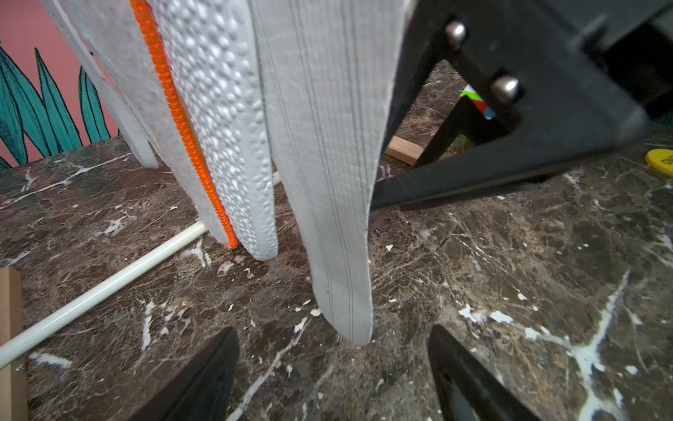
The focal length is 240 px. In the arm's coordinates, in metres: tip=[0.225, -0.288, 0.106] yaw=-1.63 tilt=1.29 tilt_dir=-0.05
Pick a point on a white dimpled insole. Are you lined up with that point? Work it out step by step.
White dimpled insole: at (204, 28)
Spot straight below the gripper: (335, 394)
Gap right in the picture ≈ -0.030 m
Gap up in the picture ≈ 0.038 m
Picture right, in the arm's axes = (cos(yaw), sin(yaw)) = (cos(-1.63), sin(-1.63)) = (-0.059, -0.998)
Picture up, in the arm's axes = (-sin(yaw), cos(yaw)) = (0.998, -0.059)
Move = gap right × picture right + gap up × picture up = -0.030 × (-0.059, -0.998) + 0.038 × (0.998, -0.059) = (0.040, 0.028) m
New position = tip + move = (0.225, -0.288) + (0.040, 0.028) = (0.265, -0.260) m
Distance to move = √(0.040² + 0.028²) = 0.049 m
Lined up (within 0.02 m)? 0.049 ≥ 0.02, so no
